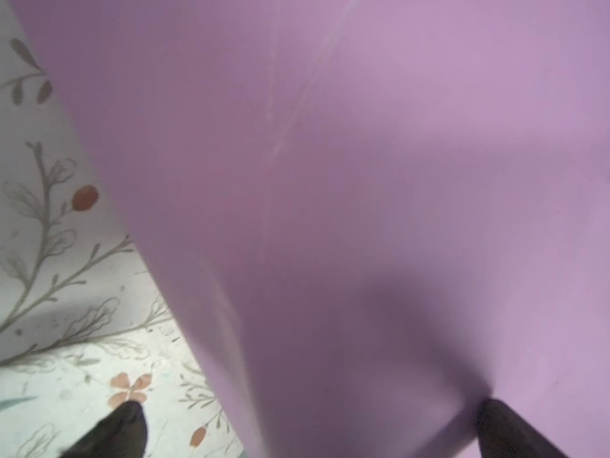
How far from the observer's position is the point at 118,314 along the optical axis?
117 millimetres

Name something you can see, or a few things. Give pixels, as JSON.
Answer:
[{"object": "paper", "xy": [385, 185]}]

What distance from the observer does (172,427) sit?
13.6 centimetres

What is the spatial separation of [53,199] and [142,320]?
0.148ft

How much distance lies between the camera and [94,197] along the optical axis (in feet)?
0.35

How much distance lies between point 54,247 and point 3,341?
1.19 inches

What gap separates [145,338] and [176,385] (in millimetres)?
23

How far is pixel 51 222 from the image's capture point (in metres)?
0.10

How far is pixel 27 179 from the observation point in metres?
0.10

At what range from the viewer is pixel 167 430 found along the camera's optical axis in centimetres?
13.5

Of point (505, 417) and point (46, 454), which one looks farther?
point (46, 454)

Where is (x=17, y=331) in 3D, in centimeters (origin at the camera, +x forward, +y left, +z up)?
(10.6, 8.6, -2.9)

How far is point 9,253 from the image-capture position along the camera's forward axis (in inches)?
3.95

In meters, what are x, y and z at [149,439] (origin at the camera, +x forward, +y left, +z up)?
(0.133, 0.058, -0.074)

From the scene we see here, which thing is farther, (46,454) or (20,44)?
(46,454)

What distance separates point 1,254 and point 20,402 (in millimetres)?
45

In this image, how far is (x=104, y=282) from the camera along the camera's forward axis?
0.371 ft
